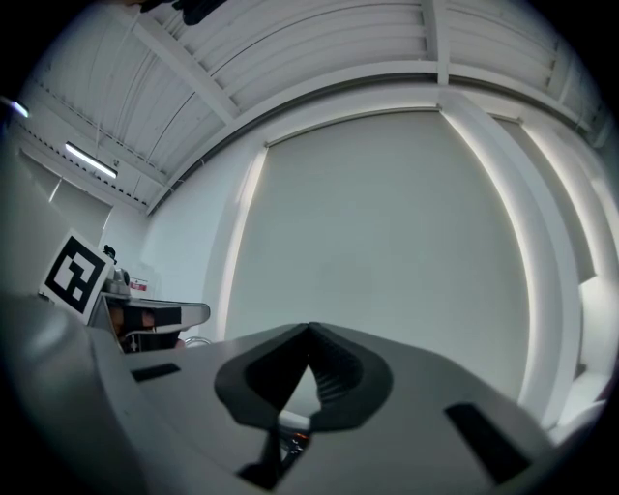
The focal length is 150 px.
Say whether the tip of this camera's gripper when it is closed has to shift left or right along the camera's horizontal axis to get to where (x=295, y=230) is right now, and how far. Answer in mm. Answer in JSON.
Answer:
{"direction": "left", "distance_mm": 70}

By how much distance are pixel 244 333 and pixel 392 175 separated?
1.085 meters

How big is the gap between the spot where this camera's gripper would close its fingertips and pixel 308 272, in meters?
0.523

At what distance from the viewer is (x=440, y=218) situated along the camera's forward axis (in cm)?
48.4

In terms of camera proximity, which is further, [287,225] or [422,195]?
[287,225]

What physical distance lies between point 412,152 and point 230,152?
1.456 meters

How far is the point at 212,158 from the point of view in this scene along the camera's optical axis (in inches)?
52.18

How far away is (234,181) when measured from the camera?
87.3 cm

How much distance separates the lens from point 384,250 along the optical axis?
0.537m

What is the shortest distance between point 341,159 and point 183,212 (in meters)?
1.492

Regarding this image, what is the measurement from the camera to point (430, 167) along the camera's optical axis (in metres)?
0.559

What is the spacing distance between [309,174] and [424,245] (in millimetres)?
717

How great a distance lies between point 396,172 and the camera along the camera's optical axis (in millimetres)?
624

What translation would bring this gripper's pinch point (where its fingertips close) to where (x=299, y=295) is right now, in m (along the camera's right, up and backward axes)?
(-0.042, -0.148, -0.499)

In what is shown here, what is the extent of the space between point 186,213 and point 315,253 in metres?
1.306

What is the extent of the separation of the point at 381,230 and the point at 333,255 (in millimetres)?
228

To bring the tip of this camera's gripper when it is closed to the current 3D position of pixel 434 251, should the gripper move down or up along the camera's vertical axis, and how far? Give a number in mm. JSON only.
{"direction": "up", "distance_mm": 40}

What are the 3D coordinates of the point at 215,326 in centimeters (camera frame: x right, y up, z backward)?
(-52.0, -42.5, -65.8)

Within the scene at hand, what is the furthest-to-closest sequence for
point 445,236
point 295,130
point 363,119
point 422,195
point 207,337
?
point 295,130, point 363,119, point 207,337, point 422,195, point 445,236

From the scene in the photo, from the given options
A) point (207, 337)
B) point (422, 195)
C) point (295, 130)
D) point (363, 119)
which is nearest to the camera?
point (422, 195)

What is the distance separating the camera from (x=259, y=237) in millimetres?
807

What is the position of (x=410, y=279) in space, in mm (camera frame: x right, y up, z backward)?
(364, -115, -467)

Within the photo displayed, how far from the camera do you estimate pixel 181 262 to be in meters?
0.842

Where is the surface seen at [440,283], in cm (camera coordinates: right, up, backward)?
(47.0, -12.8, -41.9)

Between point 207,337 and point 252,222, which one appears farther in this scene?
point 252,222

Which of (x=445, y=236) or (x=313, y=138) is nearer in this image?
(x=445, y=236)

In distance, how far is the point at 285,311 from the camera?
603 mm
